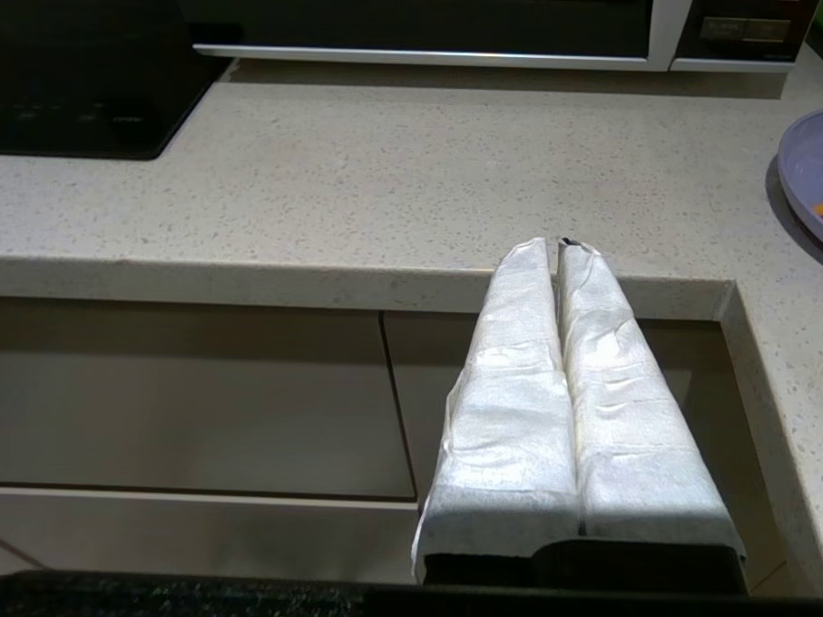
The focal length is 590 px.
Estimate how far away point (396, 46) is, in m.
0.467
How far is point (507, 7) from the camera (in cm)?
44.1
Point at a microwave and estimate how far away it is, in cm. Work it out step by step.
Position in the image: (595, 16)
Opposite edges: (185, 18), (813, 18)
Apparent size = 813 - 185 = 628 px
True size ≈ 47.7 cm
Depth = focal length · true size / apparent size = 590 · 47.7 / 628 = 44.8 cm
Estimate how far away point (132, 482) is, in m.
0.633
